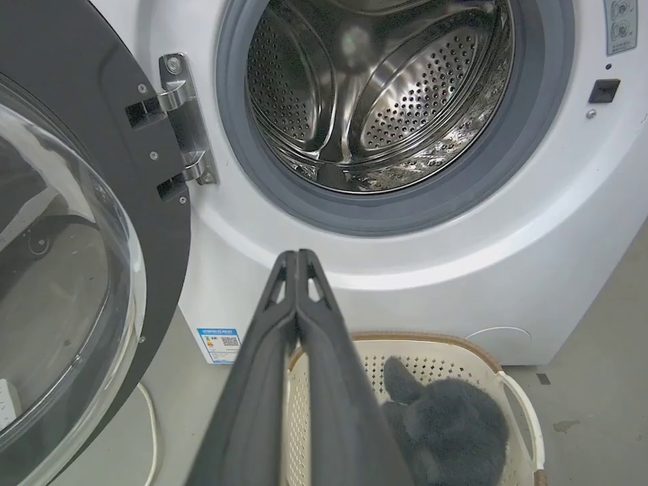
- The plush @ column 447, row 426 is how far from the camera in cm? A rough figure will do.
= 37
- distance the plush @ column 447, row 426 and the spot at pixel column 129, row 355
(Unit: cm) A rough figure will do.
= 33
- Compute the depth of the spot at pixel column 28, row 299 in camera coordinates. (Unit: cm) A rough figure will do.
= 25
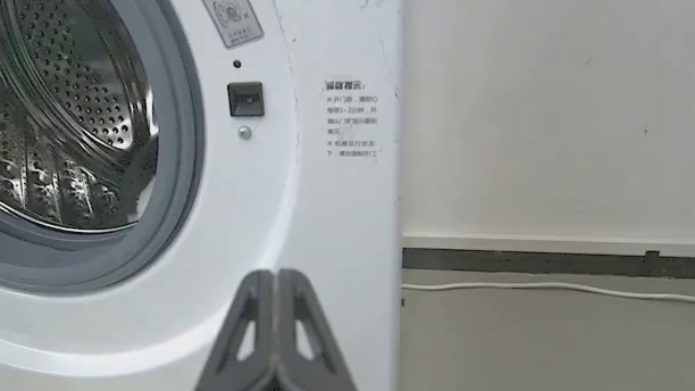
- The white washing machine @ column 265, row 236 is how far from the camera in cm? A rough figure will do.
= 39
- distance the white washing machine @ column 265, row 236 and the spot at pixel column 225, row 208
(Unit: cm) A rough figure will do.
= 4
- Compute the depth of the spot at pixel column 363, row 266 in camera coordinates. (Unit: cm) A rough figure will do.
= 38
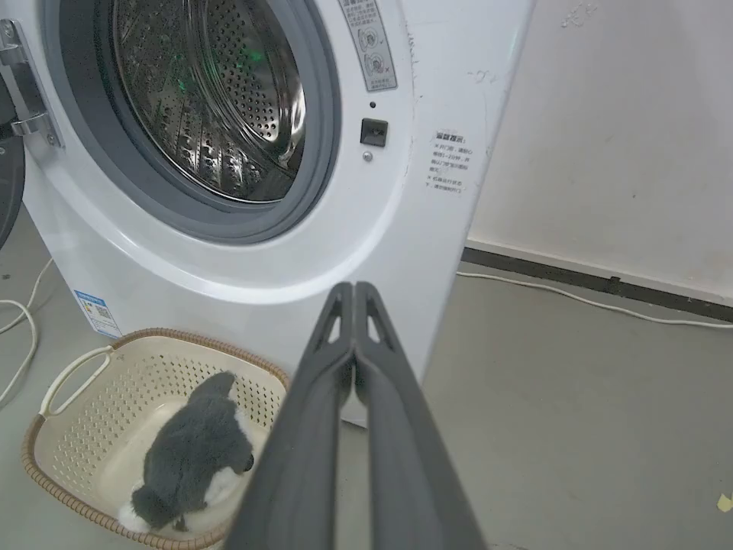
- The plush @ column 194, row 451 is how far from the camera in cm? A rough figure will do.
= 38
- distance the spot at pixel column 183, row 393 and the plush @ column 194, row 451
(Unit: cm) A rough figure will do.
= 27
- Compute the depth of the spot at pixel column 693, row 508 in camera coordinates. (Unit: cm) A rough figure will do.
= 56
